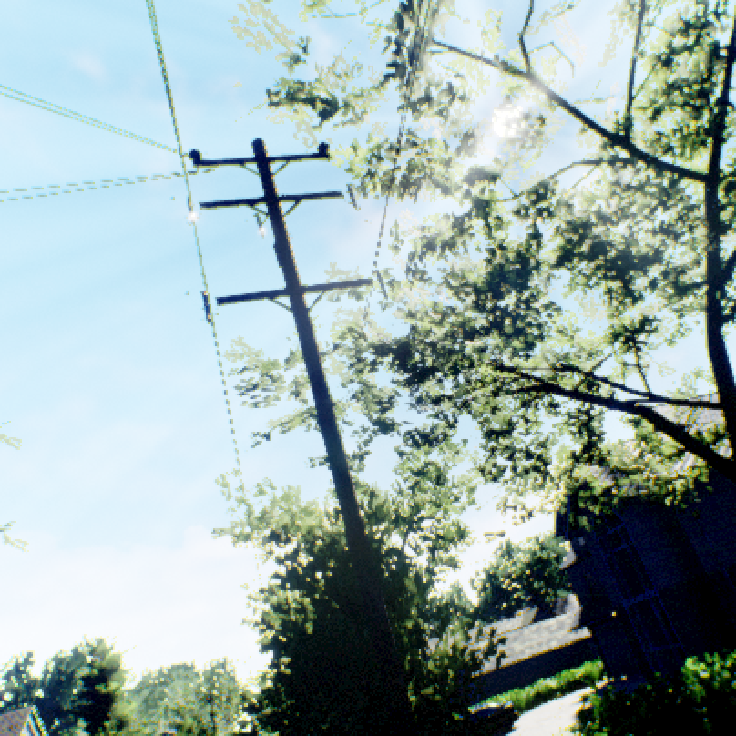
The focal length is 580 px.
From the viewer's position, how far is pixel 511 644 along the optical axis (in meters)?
47.5

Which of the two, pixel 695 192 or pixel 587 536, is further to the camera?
pixel 587 536

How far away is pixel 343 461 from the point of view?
22.0 feet

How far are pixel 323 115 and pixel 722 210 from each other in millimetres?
7273

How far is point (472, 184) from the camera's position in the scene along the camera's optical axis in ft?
34.7

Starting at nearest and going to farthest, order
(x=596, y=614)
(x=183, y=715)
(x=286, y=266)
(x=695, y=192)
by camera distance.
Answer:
1. (x=286, y=266)
2. (x=695, y=192)
3. (x=596, y=614)
4. (x=183, y=715)

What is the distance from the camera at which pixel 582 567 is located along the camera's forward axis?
35.8 metres

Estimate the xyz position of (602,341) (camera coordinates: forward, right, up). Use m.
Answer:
(15.12, 6.31, 0.71)

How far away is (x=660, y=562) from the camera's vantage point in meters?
18.8

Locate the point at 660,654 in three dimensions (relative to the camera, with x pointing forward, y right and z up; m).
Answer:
(20.94, 11.09, -10.84)

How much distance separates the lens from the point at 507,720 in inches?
1195

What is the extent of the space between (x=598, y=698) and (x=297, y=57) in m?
9.96

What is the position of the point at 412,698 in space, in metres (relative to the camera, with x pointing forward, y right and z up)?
(7.02, 0.57, -4.03)

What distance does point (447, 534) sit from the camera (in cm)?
3954

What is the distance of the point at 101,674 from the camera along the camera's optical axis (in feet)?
155

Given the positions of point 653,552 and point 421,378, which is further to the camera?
point 653,552

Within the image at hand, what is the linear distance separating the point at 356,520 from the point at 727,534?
59.7ft

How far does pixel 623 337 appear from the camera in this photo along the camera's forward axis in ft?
46.3

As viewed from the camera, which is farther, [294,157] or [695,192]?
[695,192]

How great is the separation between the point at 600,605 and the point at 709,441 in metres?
25.5

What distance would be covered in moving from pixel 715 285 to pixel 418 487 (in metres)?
34.3

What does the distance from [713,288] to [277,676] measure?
9.97 metres

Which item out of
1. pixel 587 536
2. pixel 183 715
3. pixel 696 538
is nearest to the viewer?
pixel 696 538
